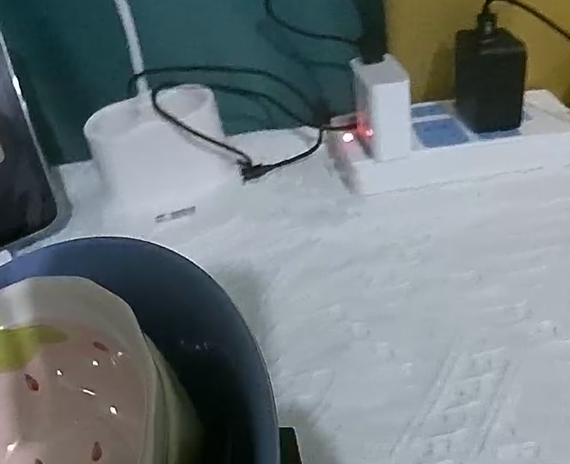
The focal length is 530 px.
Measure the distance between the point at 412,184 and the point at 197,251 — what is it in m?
0.150

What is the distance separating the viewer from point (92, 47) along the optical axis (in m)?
0.360

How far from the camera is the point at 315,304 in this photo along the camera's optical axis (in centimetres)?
29.1

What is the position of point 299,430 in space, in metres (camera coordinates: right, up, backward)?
(0.008, -0.091, -0.233)

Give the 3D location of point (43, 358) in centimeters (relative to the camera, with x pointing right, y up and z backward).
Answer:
(-8.0, -4.0, -15.8)

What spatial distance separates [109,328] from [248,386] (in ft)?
0.160

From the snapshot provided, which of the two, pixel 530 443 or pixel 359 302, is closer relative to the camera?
pixel 530 443

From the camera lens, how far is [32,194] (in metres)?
0.346

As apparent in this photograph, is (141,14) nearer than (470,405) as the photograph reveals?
No

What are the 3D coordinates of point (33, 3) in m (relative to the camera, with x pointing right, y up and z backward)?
(-0.182, 0.178, -0.340)

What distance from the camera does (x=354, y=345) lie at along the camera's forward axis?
0.873ft

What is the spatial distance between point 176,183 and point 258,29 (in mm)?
129

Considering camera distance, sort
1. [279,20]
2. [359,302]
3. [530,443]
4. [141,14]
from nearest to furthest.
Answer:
[530,443]
[359,302]
[141,14]
[279,20]

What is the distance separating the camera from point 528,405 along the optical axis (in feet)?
0.738

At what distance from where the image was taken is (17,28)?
0.360 m

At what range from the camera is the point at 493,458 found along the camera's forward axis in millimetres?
208

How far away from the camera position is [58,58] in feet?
1.230

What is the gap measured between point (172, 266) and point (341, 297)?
16.4cm

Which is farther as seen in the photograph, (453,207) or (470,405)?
(453,207)

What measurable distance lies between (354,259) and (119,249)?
0.182 meters

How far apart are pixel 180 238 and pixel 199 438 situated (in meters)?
0.240

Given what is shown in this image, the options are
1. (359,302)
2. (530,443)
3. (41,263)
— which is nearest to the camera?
(41,263)

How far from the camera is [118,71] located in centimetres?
37.1
